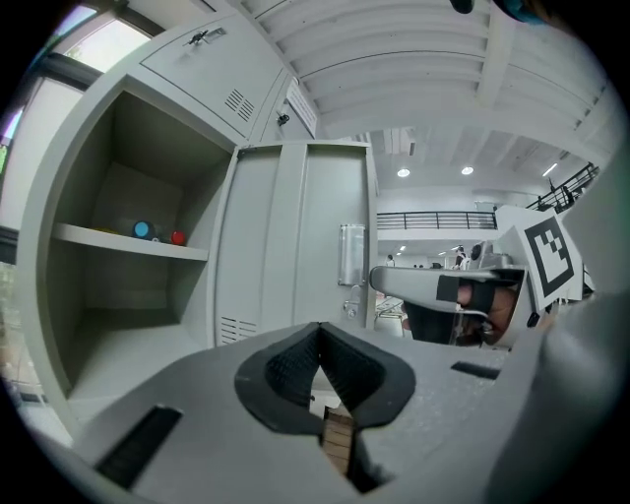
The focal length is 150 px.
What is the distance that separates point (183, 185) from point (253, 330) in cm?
54.5

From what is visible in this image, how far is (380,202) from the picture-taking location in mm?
6280

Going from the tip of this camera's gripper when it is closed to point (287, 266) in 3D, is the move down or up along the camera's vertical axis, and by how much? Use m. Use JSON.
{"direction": "up", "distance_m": 0.032}

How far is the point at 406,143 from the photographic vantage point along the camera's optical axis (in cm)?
360.5

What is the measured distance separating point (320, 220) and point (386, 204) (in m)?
7.028

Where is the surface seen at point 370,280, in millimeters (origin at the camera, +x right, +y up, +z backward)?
(51, -28, -134)

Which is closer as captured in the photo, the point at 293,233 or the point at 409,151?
the point at 293,233

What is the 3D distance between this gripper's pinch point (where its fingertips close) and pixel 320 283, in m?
0.103

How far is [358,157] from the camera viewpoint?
23.1 centimetres

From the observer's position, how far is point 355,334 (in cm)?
8.5

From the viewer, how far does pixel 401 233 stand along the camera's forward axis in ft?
19.398

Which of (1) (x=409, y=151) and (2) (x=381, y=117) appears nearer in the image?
(2) (x=381, y=117)

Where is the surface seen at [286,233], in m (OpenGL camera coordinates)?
(-0.043, 0.025, -0.213)

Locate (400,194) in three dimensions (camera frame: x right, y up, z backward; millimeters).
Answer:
(3747, 2533, -5934)

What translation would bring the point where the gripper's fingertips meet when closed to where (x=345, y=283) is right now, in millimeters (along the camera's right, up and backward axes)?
(33, 6, -97)

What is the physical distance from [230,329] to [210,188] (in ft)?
1.042

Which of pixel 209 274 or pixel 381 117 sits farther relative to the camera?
pixel 381 117

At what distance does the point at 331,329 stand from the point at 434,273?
3.35 inches

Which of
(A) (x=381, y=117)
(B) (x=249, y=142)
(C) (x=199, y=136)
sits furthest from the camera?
(A) (x=381, y=117)

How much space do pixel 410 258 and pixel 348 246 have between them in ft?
24.637

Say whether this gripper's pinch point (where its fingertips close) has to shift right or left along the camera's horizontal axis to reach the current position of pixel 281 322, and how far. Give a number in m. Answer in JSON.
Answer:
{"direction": "left", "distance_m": 0.058}

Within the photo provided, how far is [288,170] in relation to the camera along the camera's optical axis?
22.7cm

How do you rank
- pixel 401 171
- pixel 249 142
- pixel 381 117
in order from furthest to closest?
pixel 401 171
pixel 381 117
pixel 249 142

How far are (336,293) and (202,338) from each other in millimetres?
310

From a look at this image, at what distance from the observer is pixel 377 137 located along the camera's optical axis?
12.184ft

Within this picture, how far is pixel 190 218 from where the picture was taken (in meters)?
0.333

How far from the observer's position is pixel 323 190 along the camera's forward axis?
0.758 ft
